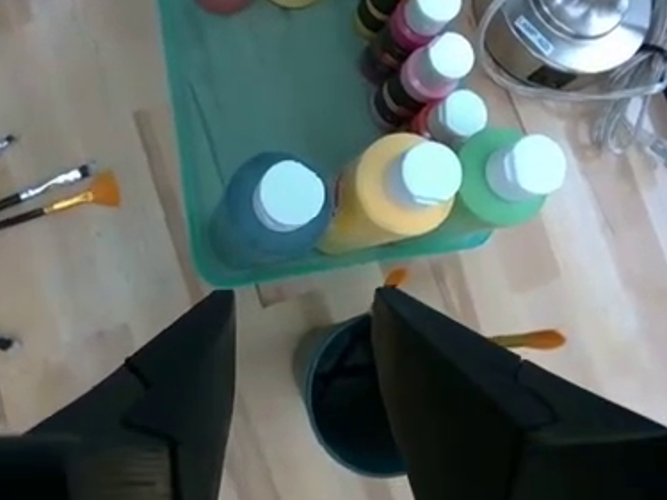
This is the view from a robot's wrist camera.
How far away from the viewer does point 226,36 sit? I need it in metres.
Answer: About 0.398 metres.
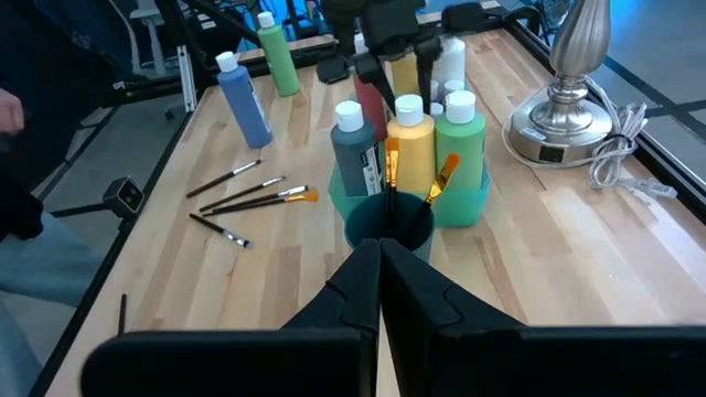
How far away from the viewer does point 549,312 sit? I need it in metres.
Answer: About 0.344 metres.
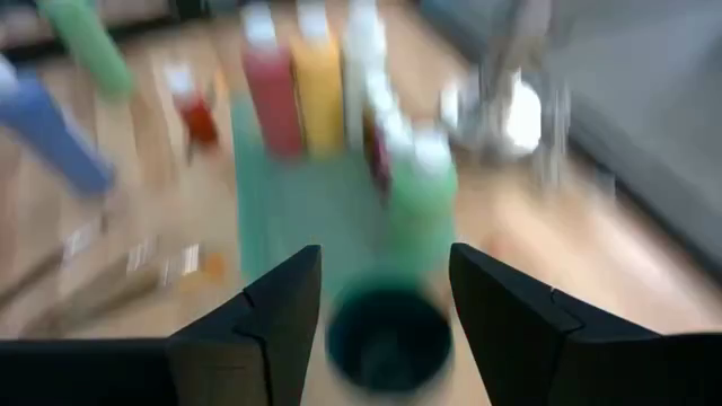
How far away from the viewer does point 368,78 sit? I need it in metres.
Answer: About 0.386 metres.
